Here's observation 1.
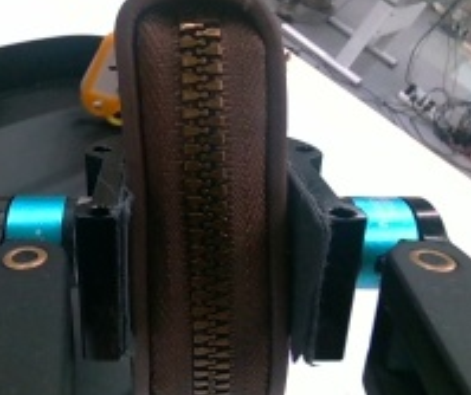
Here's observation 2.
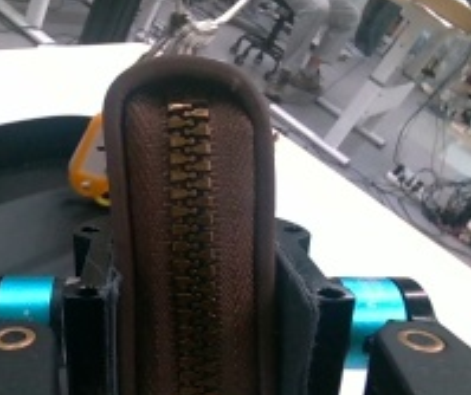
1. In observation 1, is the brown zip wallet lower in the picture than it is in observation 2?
no
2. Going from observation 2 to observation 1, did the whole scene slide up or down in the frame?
up
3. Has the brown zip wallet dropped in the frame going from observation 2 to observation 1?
no
